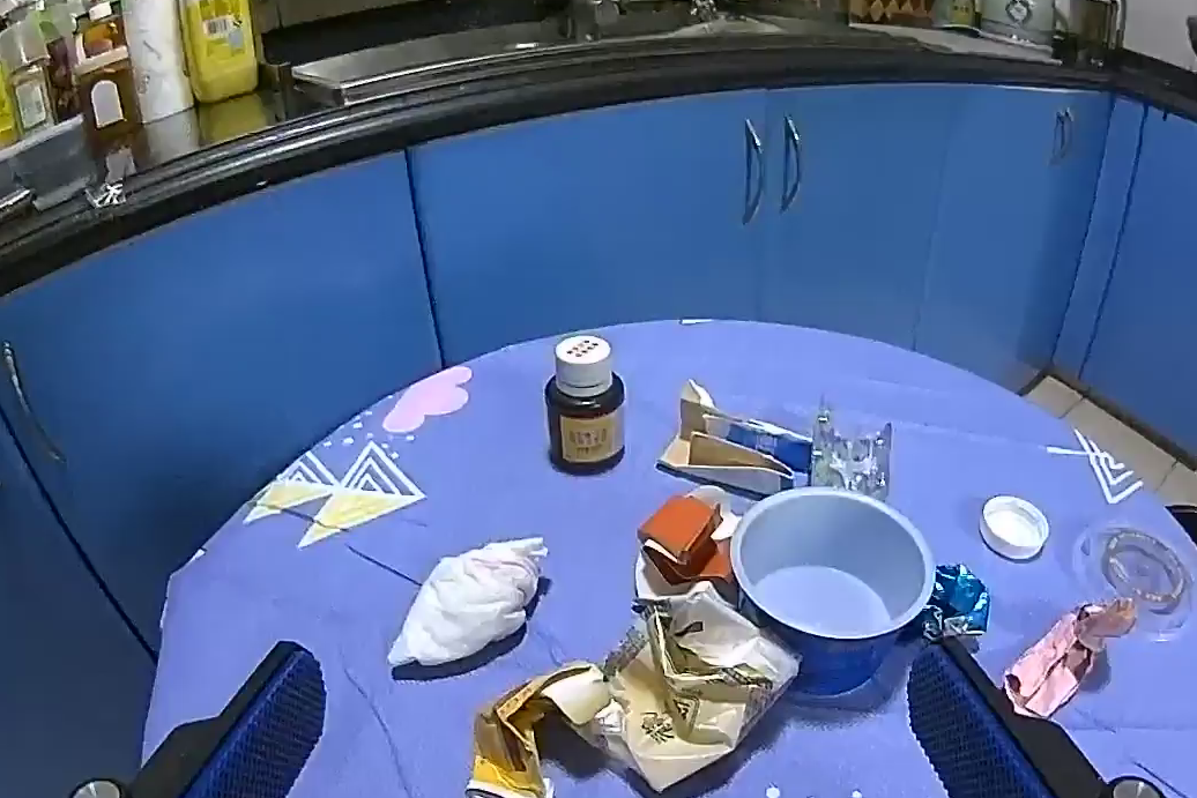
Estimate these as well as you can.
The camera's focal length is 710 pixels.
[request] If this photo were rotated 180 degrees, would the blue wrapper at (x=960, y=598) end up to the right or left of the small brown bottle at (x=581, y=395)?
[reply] left
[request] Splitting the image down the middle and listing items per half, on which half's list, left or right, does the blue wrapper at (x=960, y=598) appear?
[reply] right
